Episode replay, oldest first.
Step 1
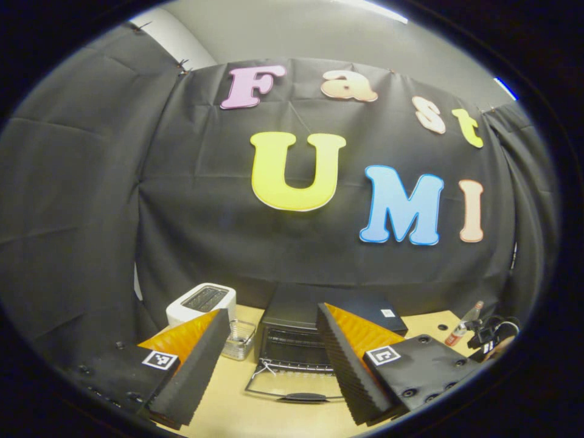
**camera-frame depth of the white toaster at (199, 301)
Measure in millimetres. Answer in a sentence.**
The distance between the camera and the white toaster at (199, 301) comes out to 431 mm.

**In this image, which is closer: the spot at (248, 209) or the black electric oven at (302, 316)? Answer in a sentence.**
Of the spot at (248, 209) and the black electric oven at (302, 316), the shallower in depth is the black electric oven at (302, 316).

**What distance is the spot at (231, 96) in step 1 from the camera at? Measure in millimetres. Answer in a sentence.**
The z-distance from the camera to the spot at (231, 96) in step 1 is 689 mm.

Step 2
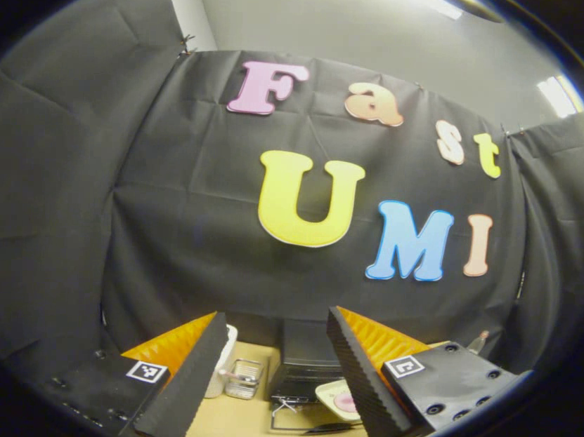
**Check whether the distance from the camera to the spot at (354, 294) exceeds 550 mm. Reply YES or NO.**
YES

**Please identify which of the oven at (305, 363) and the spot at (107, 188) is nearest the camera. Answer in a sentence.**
Of the two, the oven at (305, 363) and the spot at (107, 188), the one nearest the camera is the oven at (305, 363).

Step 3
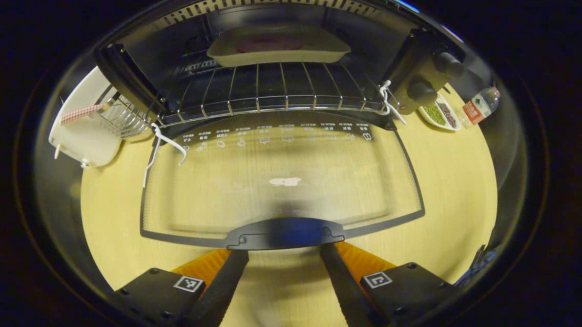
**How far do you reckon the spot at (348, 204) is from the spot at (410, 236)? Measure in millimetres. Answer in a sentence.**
The spot at (410, 236) lies at a distance from the spot at (348, 204) of about 104 mm.

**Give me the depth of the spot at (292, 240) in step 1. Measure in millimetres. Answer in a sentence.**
The spot at (292, 240) in step 1 lies at roughly 659 mm from the camera.

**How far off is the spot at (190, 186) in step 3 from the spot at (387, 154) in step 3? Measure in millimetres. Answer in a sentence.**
A straight line from the spot at (387, 154) in step 3 to the spot at (190, 186) in step 3 would be 243 mm long.

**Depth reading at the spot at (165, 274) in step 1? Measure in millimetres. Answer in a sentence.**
The spot at (165, 274) in step 1 has a depth from the camera of 670 mm.

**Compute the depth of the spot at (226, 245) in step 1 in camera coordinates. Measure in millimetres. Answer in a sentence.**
The z-distance from the camera to the spot at (226, 245) in step 1 is 680 mm.

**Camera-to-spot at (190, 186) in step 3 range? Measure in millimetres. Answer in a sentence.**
Measured from the camera, the spot at (190, 186) in step 3 is 161 mm away.

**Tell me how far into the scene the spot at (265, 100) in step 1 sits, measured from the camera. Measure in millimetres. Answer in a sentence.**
In camera coordinates, the spot at (265, 100) in step 1 has a depth of 677 mm.

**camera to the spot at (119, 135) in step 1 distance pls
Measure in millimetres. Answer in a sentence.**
The spot at (119, 135) in step 1 has a depth from the camera of 471 mm.

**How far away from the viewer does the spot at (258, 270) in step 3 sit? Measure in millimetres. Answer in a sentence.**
The image puts the spot at (258, 270) in step 3 at a depth of 128 mm.

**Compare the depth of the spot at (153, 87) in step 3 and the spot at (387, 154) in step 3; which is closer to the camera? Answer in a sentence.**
Measured from the camera, the closer of the spot at (153, 87) in step 3 and the spot at (387, 154) in step 3 is the spot at (153, 87) in step 3.

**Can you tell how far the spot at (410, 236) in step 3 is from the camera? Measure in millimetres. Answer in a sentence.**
The image puts the spot at (410, 236) in step 3 at a depth of 143 mm.

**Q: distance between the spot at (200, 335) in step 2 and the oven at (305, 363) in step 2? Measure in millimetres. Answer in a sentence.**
The spot at (200, 335) in step 2 and the oven at (305, 363) in step 2 are 368 mm apart.

